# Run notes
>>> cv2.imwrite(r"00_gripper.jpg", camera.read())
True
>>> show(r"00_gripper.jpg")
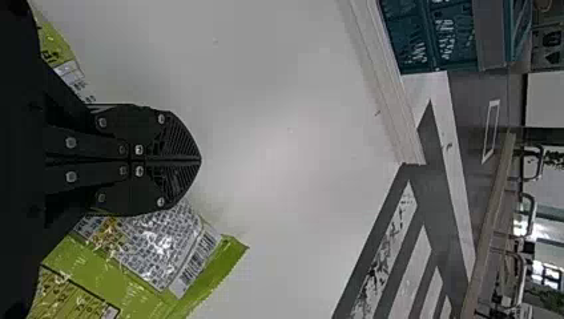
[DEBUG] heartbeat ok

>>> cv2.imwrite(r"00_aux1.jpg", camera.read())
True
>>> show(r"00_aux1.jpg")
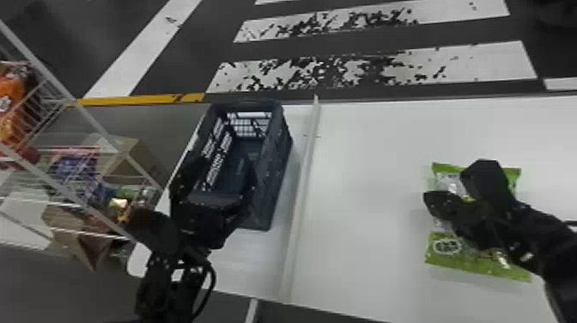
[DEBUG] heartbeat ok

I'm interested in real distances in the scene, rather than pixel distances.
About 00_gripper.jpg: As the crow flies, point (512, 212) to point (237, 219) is 904 cm.
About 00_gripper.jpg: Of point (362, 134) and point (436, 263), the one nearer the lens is point (362, 134).
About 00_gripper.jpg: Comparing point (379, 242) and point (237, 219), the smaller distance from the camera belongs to point (237, 219).
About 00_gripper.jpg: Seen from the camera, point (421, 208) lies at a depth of 291 cm.
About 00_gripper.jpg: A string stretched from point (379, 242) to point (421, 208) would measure 91 cm.
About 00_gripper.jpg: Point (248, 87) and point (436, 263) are 404 cm apart.
